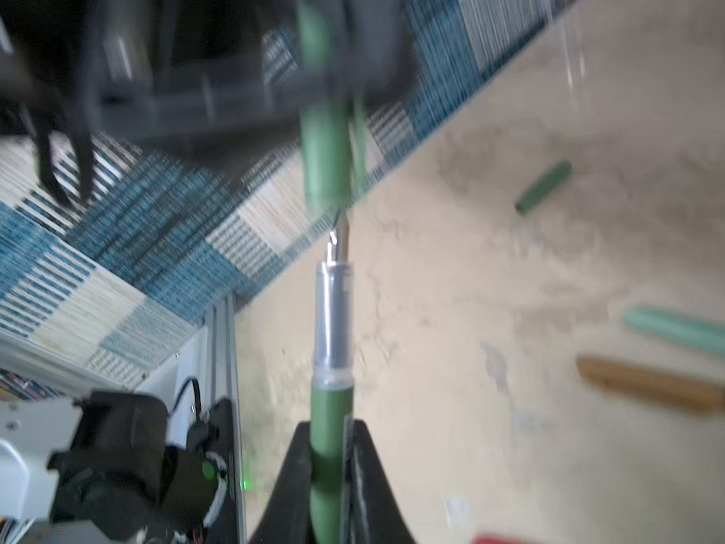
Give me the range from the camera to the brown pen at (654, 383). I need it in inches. Its depth is about 7.2 inches.
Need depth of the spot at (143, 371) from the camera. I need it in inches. Close to 22.0 inches.
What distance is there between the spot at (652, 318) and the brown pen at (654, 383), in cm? Roughly 3.9 centimeters.
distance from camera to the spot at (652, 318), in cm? Maybe 20.2 centimeters.
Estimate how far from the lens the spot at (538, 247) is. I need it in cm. It's 27.7 centimeters away.
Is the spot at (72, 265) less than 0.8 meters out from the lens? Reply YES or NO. YES
